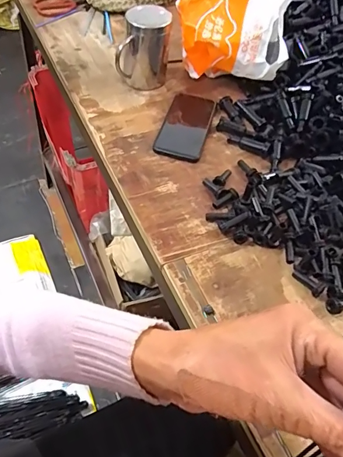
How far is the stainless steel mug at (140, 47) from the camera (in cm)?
70.2
